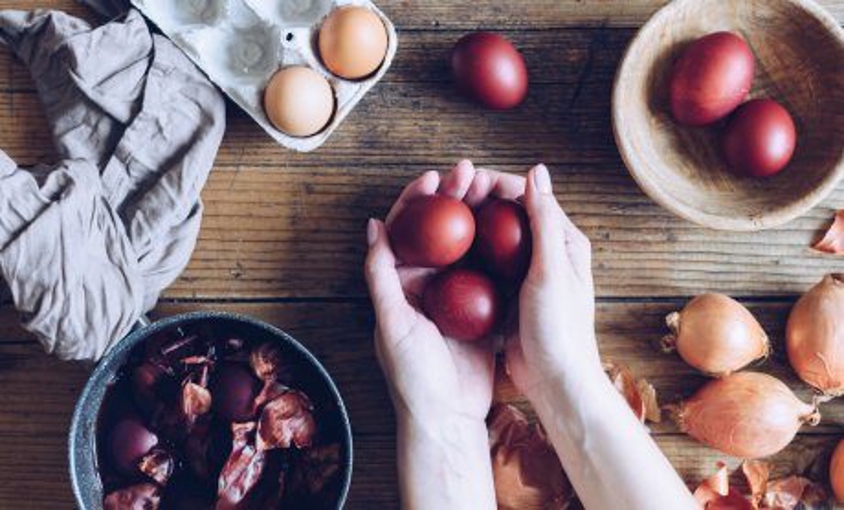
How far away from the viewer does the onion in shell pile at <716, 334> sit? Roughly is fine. 95 cm
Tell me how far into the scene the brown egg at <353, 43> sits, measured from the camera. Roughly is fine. 94 cm
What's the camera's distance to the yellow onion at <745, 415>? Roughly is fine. 95 cm
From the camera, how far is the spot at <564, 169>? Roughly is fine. 100 cm
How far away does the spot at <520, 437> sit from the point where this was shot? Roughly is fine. 99 cm
